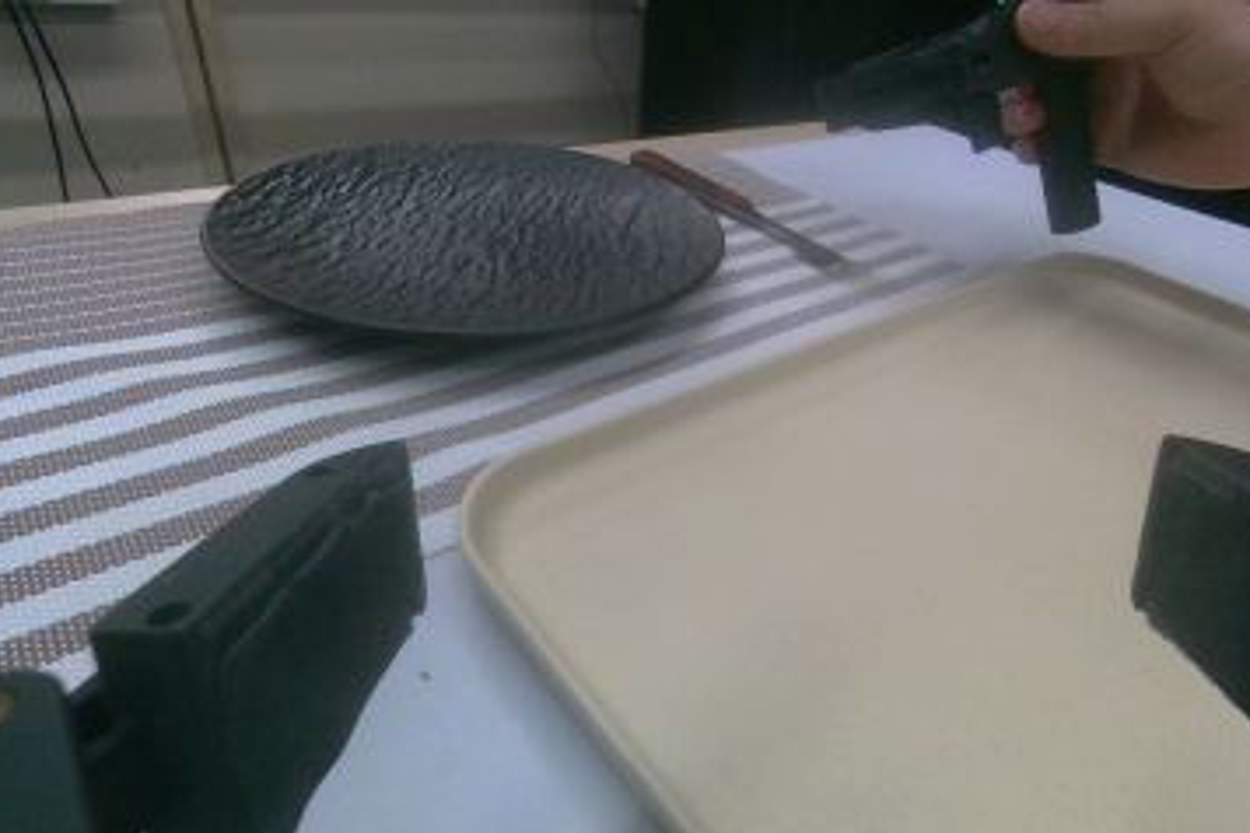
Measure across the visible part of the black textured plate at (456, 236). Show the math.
Actual size ~ 20.3 cm
Edges: (201, 239), (723, 239)
Size in the image = 723 - 201 = 522 px
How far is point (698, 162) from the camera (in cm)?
50.8
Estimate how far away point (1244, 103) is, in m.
0.30
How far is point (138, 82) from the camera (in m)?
1.17
